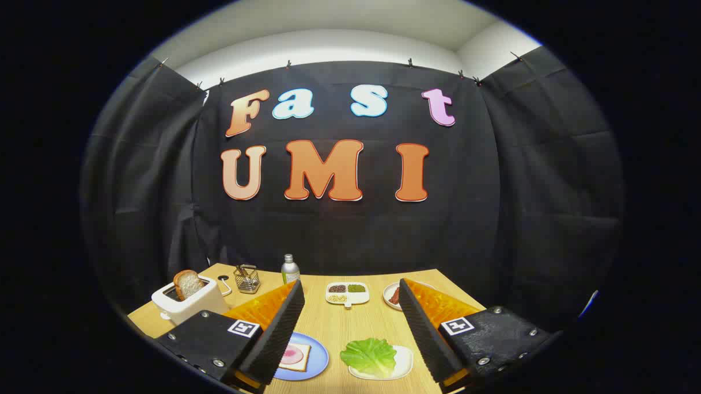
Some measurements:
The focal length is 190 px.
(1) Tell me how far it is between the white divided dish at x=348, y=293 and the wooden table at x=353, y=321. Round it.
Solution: ~16 centimetres.
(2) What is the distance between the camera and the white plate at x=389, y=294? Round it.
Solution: ~59 centimetres.
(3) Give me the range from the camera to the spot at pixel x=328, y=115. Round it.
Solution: ~84 centimetres.
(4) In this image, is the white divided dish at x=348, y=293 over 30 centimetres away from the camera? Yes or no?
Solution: Yes.
